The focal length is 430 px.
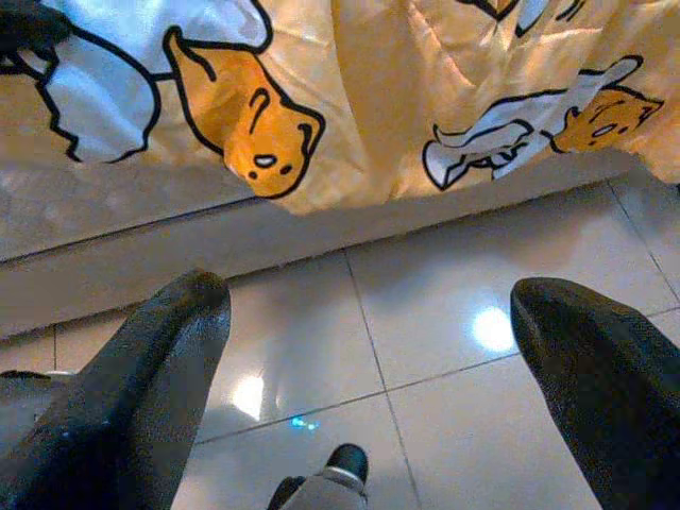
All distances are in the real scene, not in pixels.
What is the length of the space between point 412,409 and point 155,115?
0.563 m

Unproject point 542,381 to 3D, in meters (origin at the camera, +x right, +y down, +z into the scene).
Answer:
(0.043, 0.027, 0.091)

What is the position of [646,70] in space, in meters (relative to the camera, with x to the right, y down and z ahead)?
(0.342, -0.204, 0.480)

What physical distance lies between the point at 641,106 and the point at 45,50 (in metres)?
0.622

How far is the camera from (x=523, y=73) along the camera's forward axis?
402 millimetres

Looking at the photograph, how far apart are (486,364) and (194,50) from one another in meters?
0.621

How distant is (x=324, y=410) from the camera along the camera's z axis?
0.694 m

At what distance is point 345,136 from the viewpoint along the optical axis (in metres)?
0.379

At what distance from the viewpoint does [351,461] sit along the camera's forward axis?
0.643 meters

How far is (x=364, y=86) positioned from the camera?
0.374m

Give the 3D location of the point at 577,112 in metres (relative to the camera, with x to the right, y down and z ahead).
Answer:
(0.281, -0.168, 0.509)

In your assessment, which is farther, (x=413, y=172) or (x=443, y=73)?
(x=413, y=172)

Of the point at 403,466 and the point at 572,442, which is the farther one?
the point at 403,466

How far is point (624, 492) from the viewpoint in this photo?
69 millimetres

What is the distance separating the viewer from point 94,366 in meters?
0.066

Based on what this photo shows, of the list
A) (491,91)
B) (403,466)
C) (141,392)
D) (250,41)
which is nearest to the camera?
(141,392)

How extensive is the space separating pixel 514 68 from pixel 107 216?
462mm

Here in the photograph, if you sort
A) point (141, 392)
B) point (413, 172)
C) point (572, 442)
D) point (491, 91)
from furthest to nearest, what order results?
point (413, 172), point (491, 91), point (572, 442), point (141, 392)

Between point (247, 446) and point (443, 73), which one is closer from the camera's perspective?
point (443, 73)

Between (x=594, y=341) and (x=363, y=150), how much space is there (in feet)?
1.167

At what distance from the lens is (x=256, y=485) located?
2.166 ft

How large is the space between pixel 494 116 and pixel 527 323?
1.307 ft

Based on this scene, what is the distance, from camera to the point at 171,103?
0.344m
